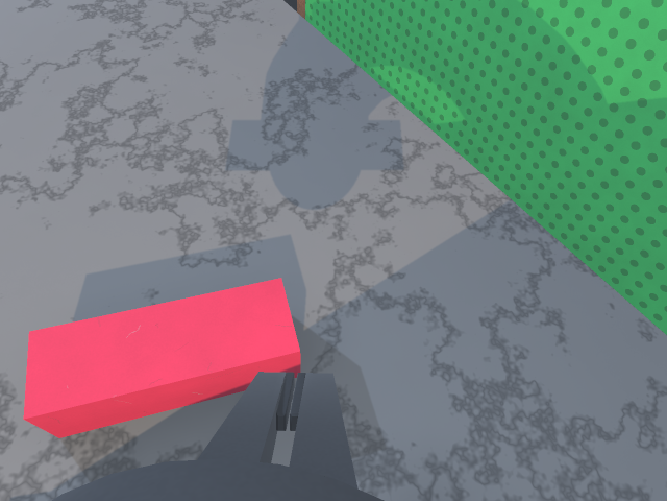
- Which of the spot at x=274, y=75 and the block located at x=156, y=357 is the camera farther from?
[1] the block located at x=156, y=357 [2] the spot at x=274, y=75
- 2
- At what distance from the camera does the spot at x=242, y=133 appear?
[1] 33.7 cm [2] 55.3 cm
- 1
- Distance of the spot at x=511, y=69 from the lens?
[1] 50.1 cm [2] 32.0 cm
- 1
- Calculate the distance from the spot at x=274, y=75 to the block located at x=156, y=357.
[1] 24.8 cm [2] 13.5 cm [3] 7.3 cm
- 1
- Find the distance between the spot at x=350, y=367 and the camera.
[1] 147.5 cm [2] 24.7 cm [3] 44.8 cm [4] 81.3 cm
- 2
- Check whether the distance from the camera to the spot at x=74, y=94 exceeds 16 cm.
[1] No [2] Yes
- 2
